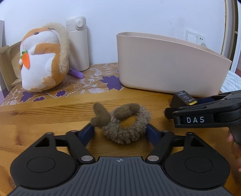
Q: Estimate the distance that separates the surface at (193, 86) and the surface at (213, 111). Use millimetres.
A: 143 millimetres
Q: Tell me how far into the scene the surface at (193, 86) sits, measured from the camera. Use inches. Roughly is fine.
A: 8 inches
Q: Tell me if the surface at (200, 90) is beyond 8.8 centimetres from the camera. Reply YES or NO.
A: YES
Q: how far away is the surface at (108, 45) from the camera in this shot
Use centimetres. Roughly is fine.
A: 37 centimetres
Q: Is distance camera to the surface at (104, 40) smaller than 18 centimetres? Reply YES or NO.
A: NO
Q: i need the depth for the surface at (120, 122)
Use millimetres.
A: 157 millimetres
